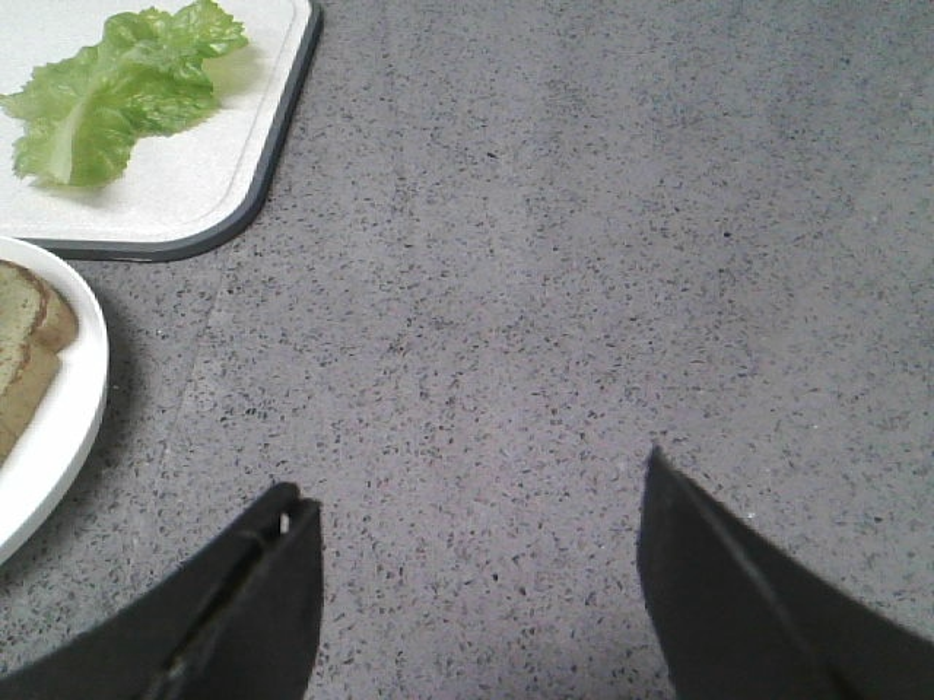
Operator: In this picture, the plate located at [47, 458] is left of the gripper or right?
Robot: left
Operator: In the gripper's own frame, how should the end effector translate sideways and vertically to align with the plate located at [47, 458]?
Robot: left by 15.7 cm; down by 6.7 cm
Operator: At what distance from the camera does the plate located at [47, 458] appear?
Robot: 26.8 cm
